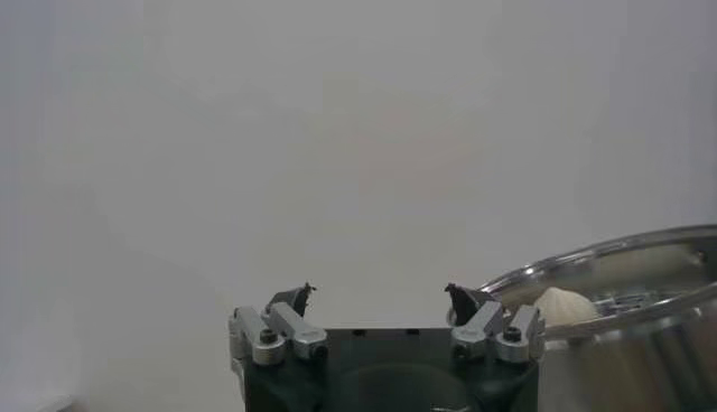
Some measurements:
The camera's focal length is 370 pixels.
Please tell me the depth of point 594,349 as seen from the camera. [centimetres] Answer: Around 25.4 centimetres
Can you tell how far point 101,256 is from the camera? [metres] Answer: Around 0.643 metres
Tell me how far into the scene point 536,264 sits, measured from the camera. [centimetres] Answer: Around 51.0 centimetres
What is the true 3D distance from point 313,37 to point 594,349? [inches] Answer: Around 25.4 inches
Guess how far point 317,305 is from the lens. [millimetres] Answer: Around 668 millimetres
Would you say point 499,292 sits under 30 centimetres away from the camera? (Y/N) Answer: N
